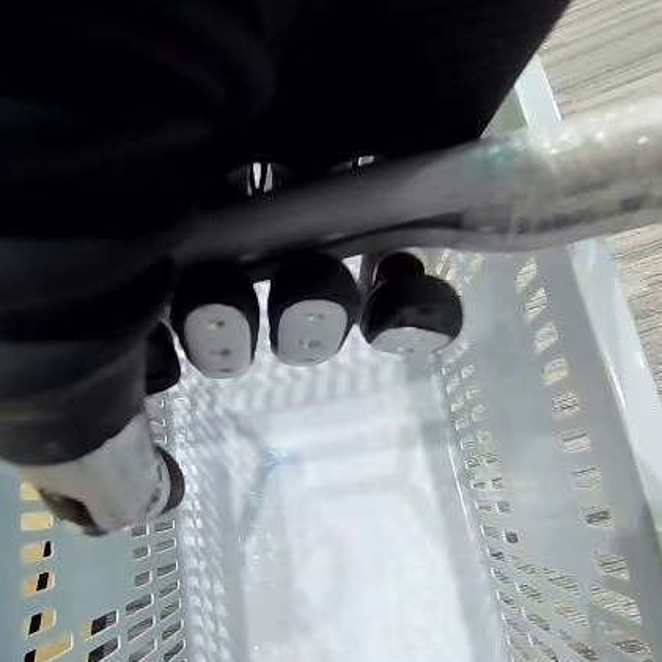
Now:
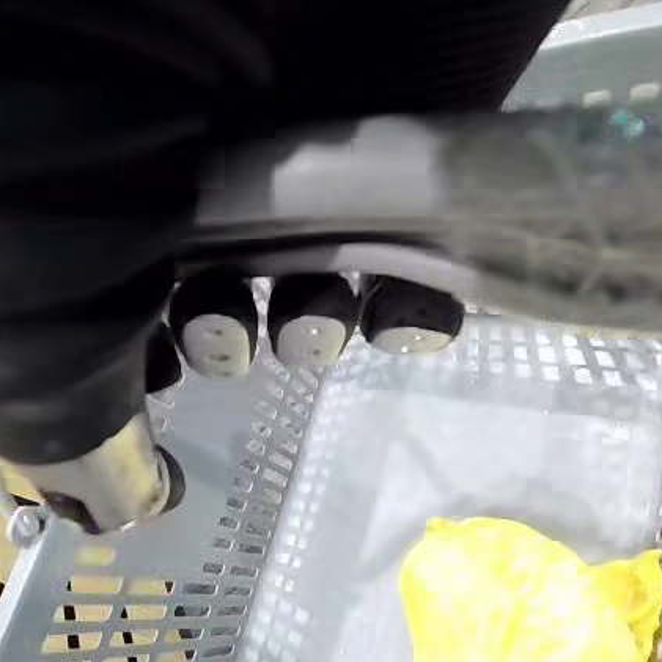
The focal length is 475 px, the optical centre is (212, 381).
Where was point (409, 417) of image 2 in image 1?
[367, 460]
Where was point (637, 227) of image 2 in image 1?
moved
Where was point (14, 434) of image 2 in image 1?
on the gripper
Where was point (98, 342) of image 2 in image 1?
on the gripper
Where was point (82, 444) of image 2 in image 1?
on the gripper
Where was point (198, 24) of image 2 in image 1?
on the gripper
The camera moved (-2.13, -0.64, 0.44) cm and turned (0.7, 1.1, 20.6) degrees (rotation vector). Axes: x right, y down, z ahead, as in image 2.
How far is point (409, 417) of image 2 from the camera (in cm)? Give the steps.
In image 1: (367, 460)
Lens distortion: small
Corrected for the turn = (367, 460) rotated by (-0.7, -1.1, -20.6) degrees = (376, 408)
Shift in x = 376 - 409 = -33 px
Pixels from centre = 376 - 212 = 164 px
Depth = (focal length * move right - pixels from centre * move ahead) / shift = (475 * (-2.13) - 164 * 0.44) / (-33) = (-1011.75 - 72.16) / (-33) = -1083.91 / (-33) = 32.8 cm
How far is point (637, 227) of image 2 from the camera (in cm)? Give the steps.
In image 1: it moved, so can't triangulate
Depth by eye ~ 5.3 cm
